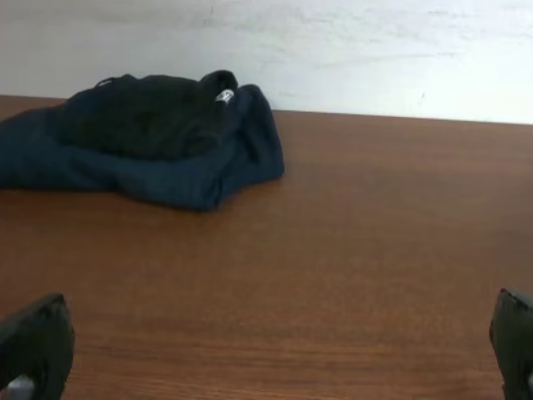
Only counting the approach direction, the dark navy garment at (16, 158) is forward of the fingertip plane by 29.9 centimetres.
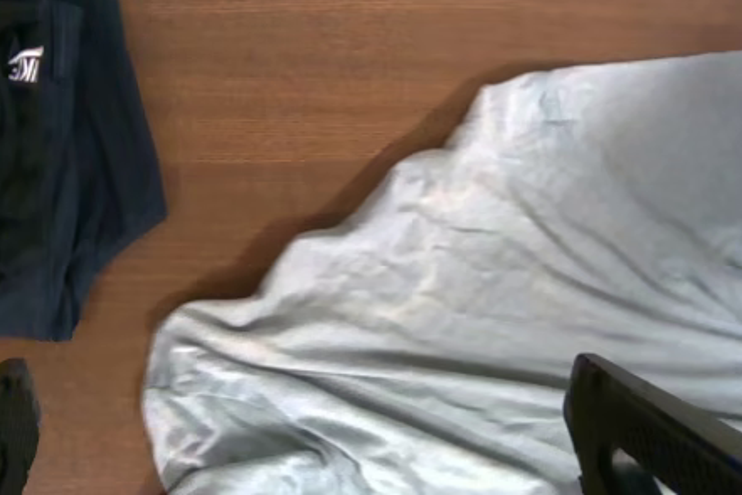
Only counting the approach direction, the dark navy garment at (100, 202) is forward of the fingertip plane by 25.2 centimetres.
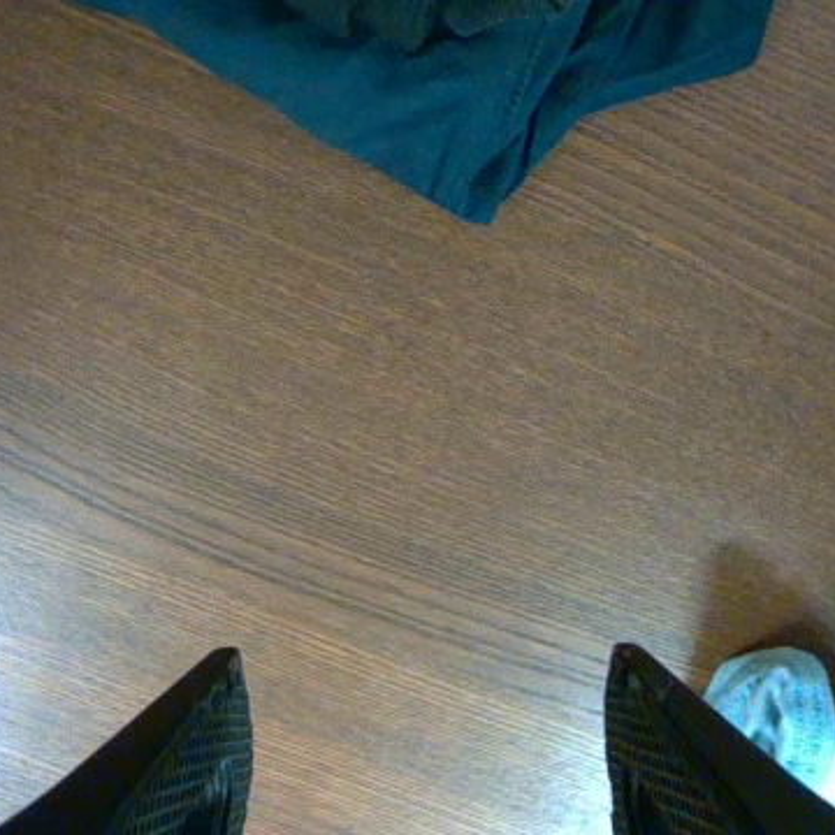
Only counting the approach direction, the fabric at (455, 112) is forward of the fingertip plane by 16.6 centimetres.
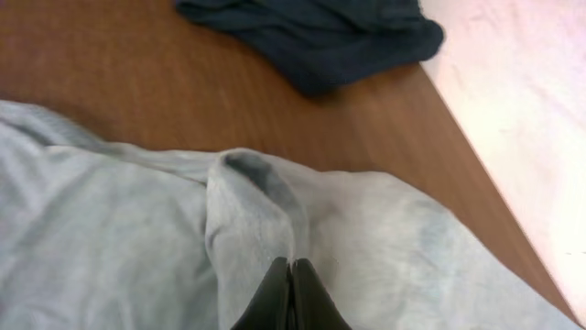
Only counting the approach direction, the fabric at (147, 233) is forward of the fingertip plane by 3.0 centimetres.
